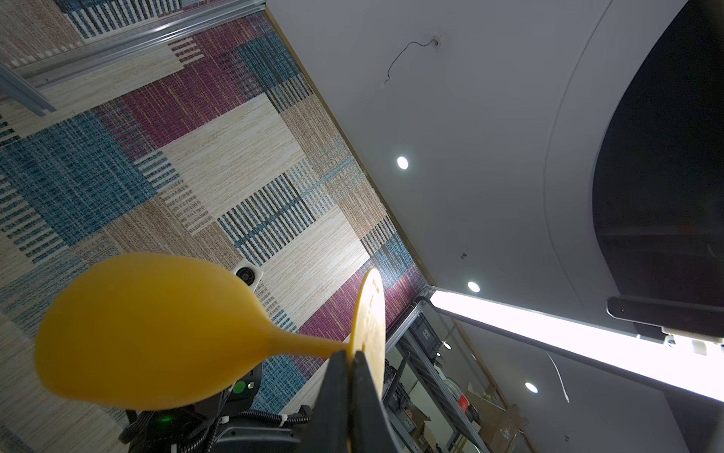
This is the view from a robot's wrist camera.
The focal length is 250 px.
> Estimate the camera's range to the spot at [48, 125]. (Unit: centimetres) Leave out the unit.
53.5
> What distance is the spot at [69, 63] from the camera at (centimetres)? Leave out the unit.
53.5
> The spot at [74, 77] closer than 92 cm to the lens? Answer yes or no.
yes
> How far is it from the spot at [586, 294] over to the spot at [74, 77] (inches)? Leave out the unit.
109.9
